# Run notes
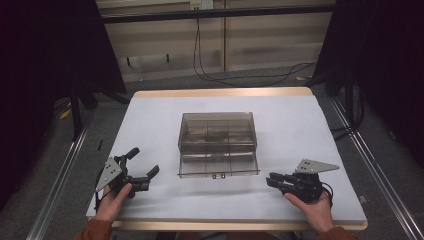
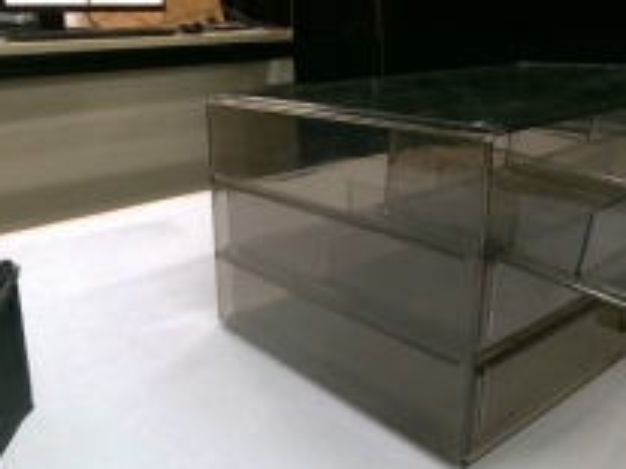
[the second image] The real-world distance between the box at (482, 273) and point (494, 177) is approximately 2.8 centimetres.
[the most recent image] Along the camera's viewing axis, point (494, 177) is 18.5 centimetres out.
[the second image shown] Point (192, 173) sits 124.1 centimetres from the camera.
